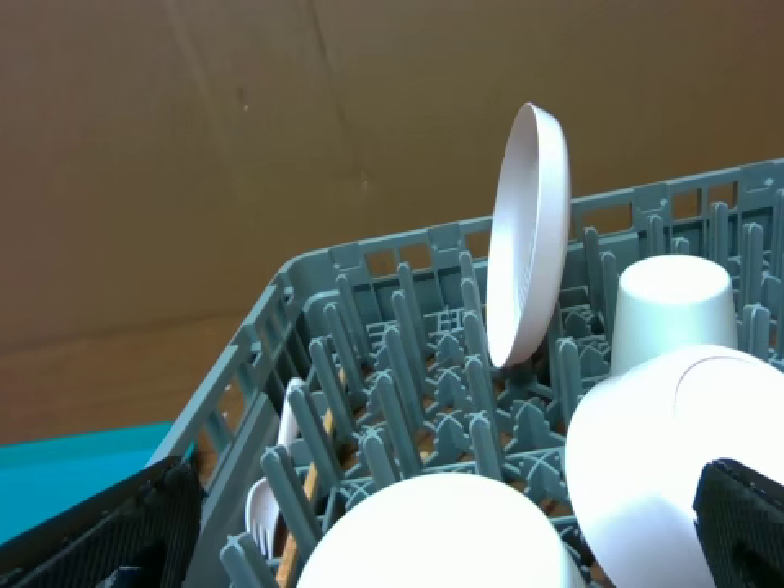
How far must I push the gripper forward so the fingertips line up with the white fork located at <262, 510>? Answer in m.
Looks like 0.164m.
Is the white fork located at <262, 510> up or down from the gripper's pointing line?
The gripper should go down.
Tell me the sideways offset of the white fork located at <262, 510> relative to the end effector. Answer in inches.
Approximately 4.5in left.
